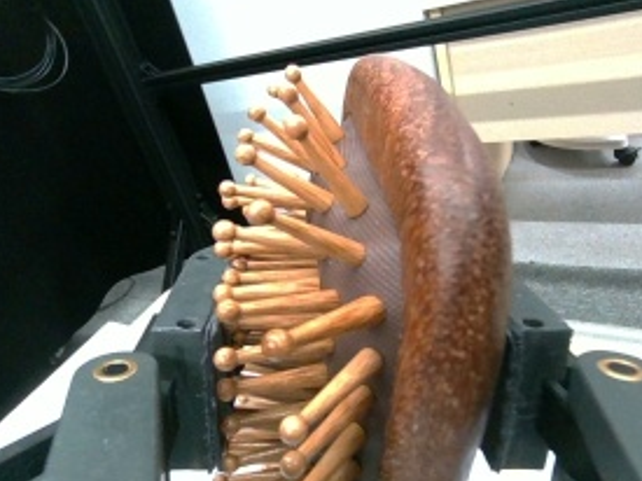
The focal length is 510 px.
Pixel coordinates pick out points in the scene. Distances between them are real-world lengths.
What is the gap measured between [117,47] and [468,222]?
4.492 feet

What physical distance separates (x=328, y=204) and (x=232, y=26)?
144.0 cm

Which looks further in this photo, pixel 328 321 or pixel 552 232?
pixel 552 232

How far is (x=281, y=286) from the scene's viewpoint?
0.307ft

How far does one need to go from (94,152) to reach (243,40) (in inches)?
20.50

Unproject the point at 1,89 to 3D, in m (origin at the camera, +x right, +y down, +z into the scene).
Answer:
(-0.769, -0.362, 1.179)

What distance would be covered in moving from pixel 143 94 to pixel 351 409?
137.3 centimetres

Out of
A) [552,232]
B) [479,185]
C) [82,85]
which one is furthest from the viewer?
[552,232]

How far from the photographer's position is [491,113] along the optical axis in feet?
4.224

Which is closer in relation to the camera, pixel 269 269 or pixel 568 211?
pixel 269 269

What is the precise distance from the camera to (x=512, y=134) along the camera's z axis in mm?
1301

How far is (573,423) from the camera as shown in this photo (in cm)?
7.5

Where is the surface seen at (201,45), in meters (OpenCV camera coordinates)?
(-0.349, -0.568, 1.470)

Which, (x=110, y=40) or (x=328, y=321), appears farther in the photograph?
(x=110, y=40)

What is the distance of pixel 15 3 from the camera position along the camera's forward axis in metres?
1.187

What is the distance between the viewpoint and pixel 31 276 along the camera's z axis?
50.94 inches

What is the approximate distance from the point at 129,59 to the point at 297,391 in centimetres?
136.5

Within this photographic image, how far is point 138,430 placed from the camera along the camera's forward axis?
60 millimetres

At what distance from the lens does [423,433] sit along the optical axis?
0.215 feet

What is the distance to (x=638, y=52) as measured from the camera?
1.073 m

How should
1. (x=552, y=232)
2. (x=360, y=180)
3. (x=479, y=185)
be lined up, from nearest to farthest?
(x=479, y=185)
(x=360, y=180)
(x=552, y=232)

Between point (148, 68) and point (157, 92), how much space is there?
6.2 centimetres

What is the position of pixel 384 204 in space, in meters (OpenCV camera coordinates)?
(0.011, -0.006, 0.087)
